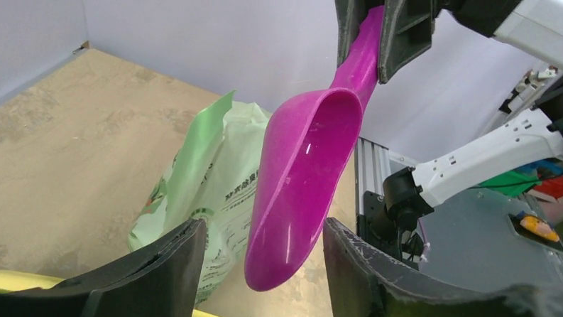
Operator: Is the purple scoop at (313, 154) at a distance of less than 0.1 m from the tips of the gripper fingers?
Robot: yes
